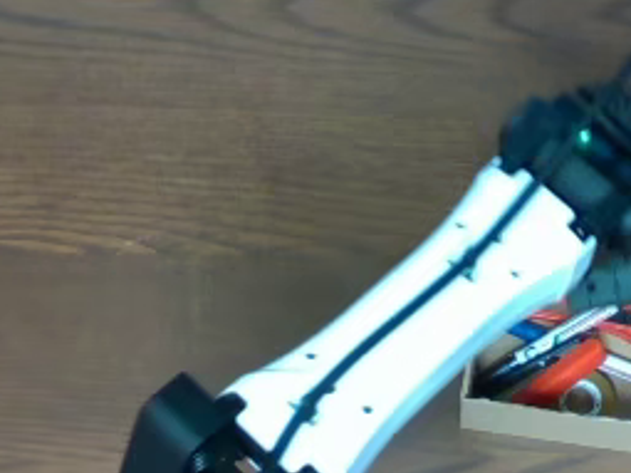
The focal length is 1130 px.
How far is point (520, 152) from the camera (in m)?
0.527
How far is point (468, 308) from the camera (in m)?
0.493
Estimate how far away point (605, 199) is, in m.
0.521
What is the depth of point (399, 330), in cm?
48.3
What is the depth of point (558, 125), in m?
0.536
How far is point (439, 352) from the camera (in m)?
0.485
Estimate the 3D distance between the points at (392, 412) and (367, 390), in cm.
1.6
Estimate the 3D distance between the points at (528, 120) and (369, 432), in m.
0.170
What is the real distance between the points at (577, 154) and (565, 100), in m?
0.032
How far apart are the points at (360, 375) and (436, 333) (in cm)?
3.9
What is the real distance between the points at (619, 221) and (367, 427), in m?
0.160
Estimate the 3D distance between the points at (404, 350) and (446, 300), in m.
0.030
